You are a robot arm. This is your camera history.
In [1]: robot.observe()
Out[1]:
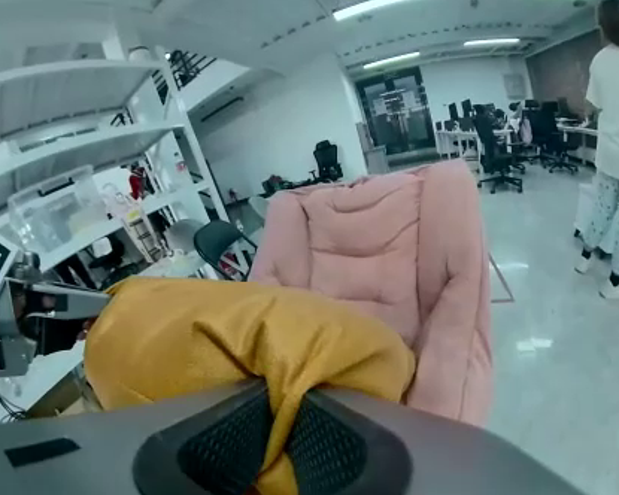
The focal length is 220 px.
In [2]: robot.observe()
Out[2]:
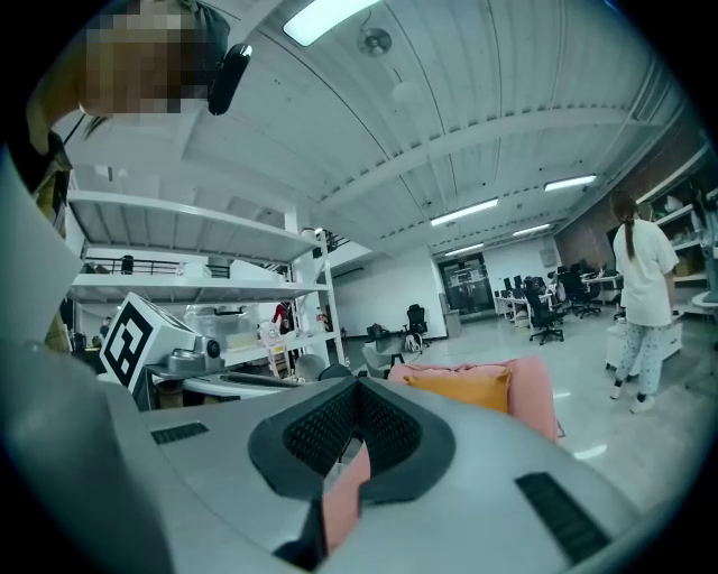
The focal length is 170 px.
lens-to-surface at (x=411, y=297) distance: 4809 mm.
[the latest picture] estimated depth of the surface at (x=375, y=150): 1625 mm.
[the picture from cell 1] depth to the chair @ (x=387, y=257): 649 mm.
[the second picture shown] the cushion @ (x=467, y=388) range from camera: 521 mm.
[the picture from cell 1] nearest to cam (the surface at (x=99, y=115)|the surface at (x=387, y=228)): The surface at (x=387, y=228).
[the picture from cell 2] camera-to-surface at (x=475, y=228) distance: 4115 mm.
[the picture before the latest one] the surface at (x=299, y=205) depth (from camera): 791 mm.
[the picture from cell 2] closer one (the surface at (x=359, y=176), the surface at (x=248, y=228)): The surface at (x=248, y=228).
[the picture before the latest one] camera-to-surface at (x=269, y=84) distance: 4134 mm.
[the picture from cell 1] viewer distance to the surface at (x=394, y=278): 625 mm.
